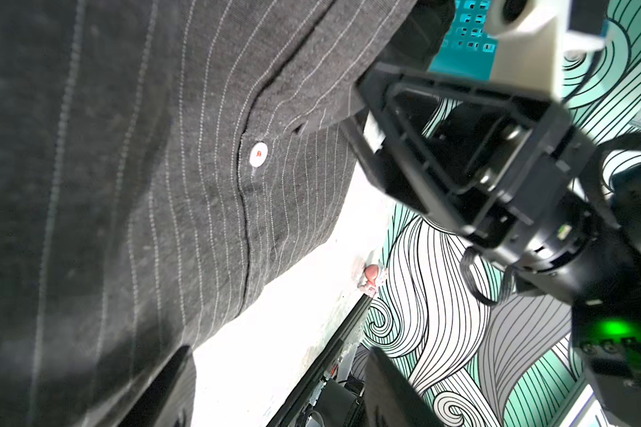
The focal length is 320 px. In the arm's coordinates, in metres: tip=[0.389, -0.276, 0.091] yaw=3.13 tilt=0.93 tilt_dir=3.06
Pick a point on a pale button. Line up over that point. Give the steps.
Pale button: at (260, 150)
Where the gripper would land: (183, 288)
Offset right in the picture ≈ 0.047 m
Offset up in the picture ≈ 0.035 m
Picture right, in the arm's axes = (cos(yaw), sin(yaw)) = (cos(3.13), sin(3.13)) = (-1.000, 0.012)
Picture up, in the arm's axes = (-sin(yaw), cos(yaw)) = (-0.012, -1.000)
Move = offset right × picture right + offset up × picture up = 0.047 × (-1.000, 0.012) + 0.035 × (-0.012, -1.000) = (-0.047, -0.034) m
New position = tip + move = (0.389, -0.276) + (-0.047, -0.034) = (0.342, -0.310) m
Length of the move = √((-0.047)² + (-0.034)²) = 0.058 m
Already lined up (within 0.02 m)? 0.058 ≥ 0.02, so no
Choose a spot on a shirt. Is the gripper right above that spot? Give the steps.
Shirt: at (82, 44)
Where the gripper would land: (183, 288)
Offset right in the picture ≈ -0.020 m
Offset up in the picture ≈ 0.083 m
Picture right, in the arm's axes = (cos(yaw), sin(yaw)) = (cos(3.13), sin(3.13)) = (-1.000, 0.012)
Picture up, in the arm's axes = (-sin(yaw), cos(yaw)) = (-0.012, -1.000)
Move = offset right × picture right + offset up × picture up = -0.020 × (-1.000, 0.012) + 0.083 × (-0.012, -1.000) = (0.019, -0.083) m
New position = tip + move = (0.389, -0.276) + (0.019, -0.083) = (0.408, -0.359) m
Length of the move = √(0.019² + (-0.083)²) = 0.085 m
Lined up (within 0.02 m)? 0.085 ≥ 0.02, so no
